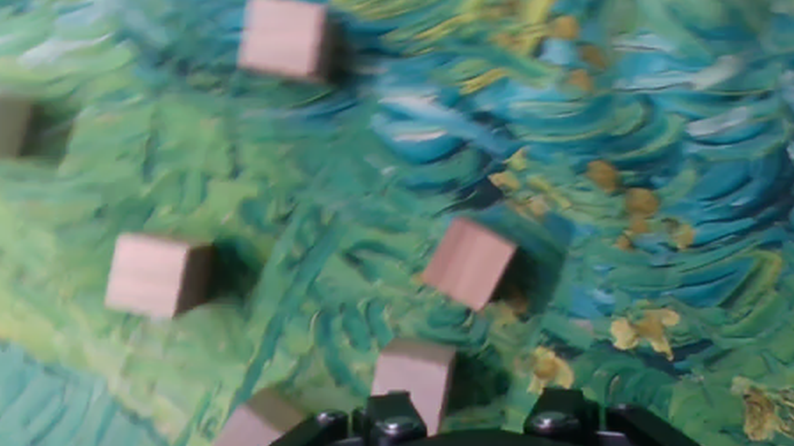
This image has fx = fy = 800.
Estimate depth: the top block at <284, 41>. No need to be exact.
0.33 m
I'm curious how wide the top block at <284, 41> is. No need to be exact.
0.03 m
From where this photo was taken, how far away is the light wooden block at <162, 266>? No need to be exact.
0.33 m
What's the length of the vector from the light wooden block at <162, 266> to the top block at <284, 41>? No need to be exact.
0.10 m
